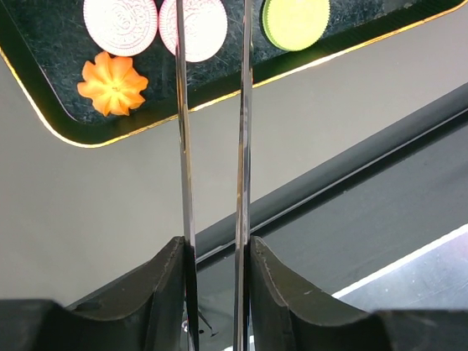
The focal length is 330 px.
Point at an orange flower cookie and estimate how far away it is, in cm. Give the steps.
Pixel: (112, 83)
Endpoints: (92, 99), (133, 68)
Apparent size = sqrt((133 - 92)^2 + (99 - 68)^2) = 51 px
Actual size ≈ 3.5 cm
Distance = focal length * actual size / apparent size = 330 * 3.5 / 51 = 22.6 cm
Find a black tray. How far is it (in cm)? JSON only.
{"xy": [34, 34], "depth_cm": 20.5}
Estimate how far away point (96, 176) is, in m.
0.263
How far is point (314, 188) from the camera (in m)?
0.311
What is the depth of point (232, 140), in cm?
26.7
